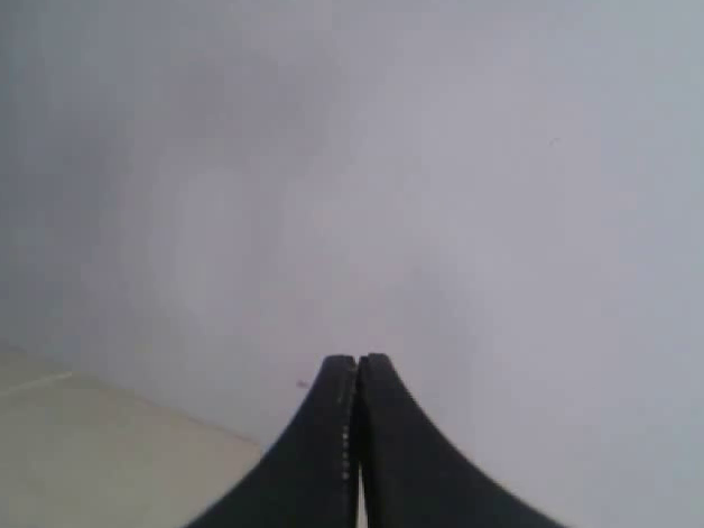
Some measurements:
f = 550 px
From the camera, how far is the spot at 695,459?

63.2 cm

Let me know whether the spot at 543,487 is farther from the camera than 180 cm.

no

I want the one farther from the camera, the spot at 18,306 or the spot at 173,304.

the spot at 18,306

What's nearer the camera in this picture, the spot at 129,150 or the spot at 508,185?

the spot at 508,185

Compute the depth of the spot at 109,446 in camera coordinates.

82.9 cm

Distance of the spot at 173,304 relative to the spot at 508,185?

60.4 cm

